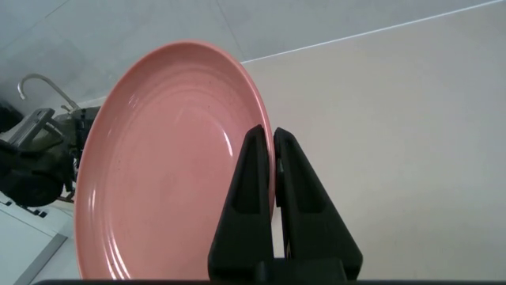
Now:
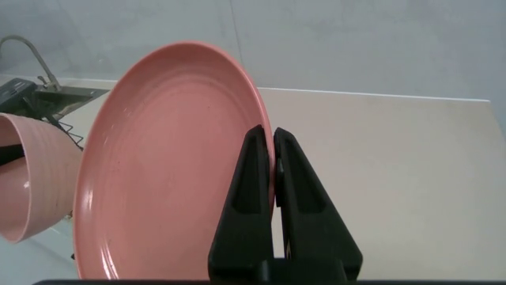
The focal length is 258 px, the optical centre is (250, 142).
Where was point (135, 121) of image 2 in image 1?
[114, 105]
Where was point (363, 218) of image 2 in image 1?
[375, 158]
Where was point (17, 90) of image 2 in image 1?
[39, 118]
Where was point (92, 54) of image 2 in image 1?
[100, 73]
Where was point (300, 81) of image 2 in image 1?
[296, 44]
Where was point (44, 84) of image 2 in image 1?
[68, 111]
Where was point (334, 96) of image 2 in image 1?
[332, 49]
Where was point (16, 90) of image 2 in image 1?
[39, 119]
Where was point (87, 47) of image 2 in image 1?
[94, 68]
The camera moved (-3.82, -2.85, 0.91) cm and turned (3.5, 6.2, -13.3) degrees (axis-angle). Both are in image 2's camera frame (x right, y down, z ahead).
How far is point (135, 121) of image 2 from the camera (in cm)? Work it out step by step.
Match in image 1: (114, 105)
Lens distortion: small
With the camera's turn undone = (114, 105) rotated by (-3.5, -6.2, 13.3) degrees = (89, 84)
Shift in x = 89 − 135 = -46 px
Pixels from centre = 89 − 250 = -161 px
Depth = (focal length × move right − pixels from centre × move ahead) / shift = (258 × (-3.82) − (-161) × 0.91) / (-46) = (-985.56 − (-146.51)) / (-46) = -839.05 / (-46) = 18.2 cm
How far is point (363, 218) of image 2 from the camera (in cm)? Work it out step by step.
Match in image 1: (375, 158)
Lens distortion: small
With the camera's turn undone = (375, 158) rotated by (-3.5, -6.2, 13.3) degrees = (335, 197)
Shift in x = 335 − 363 = -28 px
Pixels from centre = 335 − 250 = 85 px
Depth = (focal length × move right − pixels from centre × move ahead) / shift = (258 × (-3.82) − 85 × 0.91) / (-28) = (-985.56 − 77.35) / (-28) = -1062.91 / (-28) = 38.0 cm
